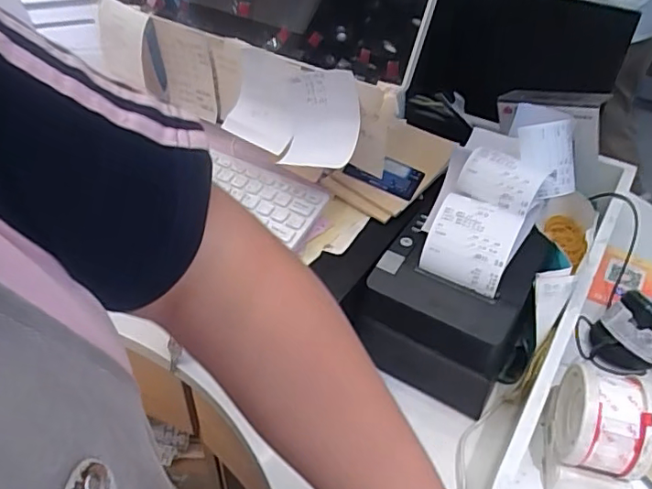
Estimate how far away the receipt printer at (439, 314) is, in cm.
60.6
